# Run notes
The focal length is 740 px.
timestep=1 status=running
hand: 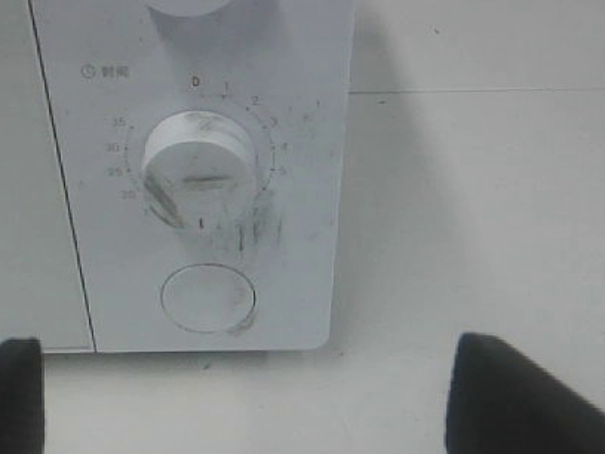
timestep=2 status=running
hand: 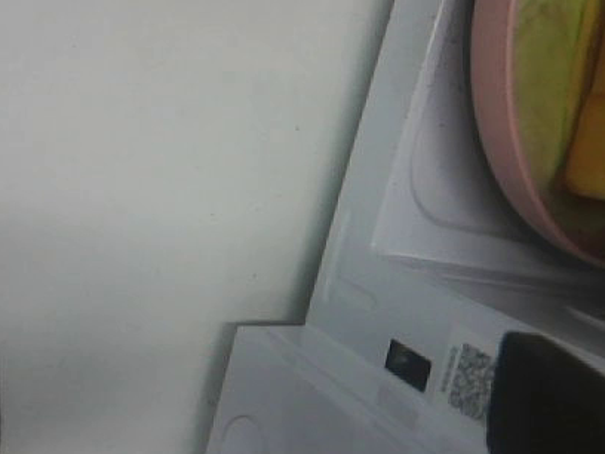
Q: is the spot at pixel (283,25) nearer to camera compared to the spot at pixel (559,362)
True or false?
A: False
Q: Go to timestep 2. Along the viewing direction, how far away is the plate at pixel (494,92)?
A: That's 28.3 cm.
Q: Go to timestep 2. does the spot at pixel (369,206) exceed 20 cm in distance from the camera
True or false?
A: True
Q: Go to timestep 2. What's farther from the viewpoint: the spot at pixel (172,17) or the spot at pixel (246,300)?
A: Farther: the spot at pixel (246,300)
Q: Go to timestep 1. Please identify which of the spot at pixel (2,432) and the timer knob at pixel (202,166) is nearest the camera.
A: The spot at pixel (2,432) is in front.
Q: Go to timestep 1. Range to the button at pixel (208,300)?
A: 27.9 cm, roughly.
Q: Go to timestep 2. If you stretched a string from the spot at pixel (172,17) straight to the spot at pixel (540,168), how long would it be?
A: Just about 15.9 cm.
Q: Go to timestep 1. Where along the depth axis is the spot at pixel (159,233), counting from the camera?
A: Around 25.9 cm.
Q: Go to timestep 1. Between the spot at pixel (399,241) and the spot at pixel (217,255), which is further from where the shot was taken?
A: It would be the spot at pixel (399,241).
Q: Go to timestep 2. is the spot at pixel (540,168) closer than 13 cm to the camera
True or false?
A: False
